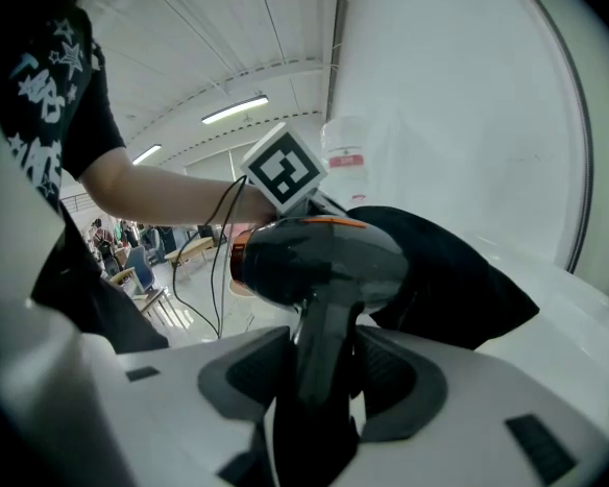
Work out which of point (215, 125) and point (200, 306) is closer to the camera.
point (200, 306)

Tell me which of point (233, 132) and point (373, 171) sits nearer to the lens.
point (373, 171)

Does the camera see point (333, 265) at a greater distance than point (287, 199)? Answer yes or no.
no

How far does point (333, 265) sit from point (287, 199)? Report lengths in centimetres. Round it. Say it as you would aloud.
ten centimetres

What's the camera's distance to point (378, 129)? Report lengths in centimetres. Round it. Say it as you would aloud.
seventy-six centimetres

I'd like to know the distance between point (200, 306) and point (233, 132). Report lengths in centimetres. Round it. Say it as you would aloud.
three hundred ninety-eight centimetres

